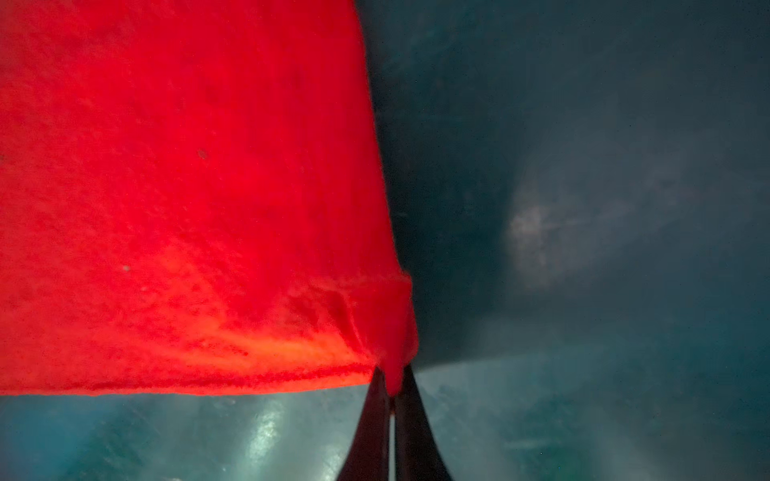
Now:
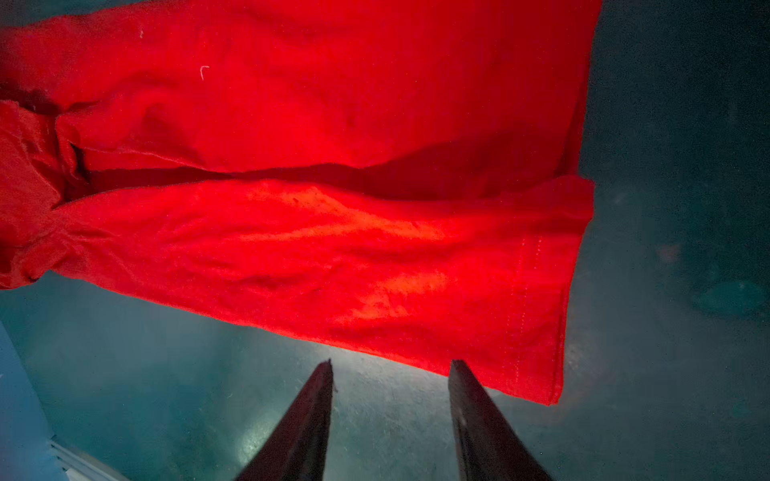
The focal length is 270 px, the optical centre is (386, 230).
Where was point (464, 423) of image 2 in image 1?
on the gripper
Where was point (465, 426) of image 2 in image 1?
on the gripper
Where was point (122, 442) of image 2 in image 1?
out of view
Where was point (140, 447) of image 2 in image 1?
out of view
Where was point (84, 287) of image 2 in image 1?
out of view
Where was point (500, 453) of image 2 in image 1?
on the gripper
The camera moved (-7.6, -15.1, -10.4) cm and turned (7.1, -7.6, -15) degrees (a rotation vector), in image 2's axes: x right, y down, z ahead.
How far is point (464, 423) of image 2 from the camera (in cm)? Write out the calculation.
Same point in image 1: it moves with the camera, so can't triangulate
Depth by eye: about 7.9 cm
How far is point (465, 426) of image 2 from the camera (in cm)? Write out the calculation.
Same point in image 1: it moves with the camera, so can't triangulate
Depth by eye: about 8.0 cm
